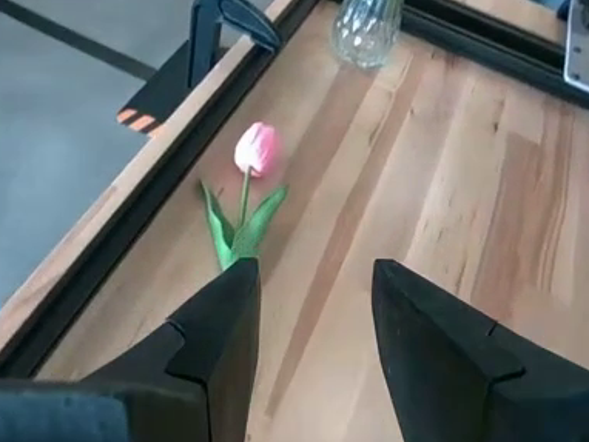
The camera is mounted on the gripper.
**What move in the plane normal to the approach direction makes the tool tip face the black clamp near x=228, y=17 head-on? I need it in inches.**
2.3 in to the left; 2.2 in up

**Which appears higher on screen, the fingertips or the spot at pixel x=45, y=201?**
the spot at pixel x=45, y=201

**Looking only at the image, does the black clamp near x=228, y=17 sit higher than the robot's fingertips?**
yes

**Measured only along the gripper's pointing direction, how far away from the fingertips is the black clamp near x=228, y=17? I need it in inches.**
16.4 in

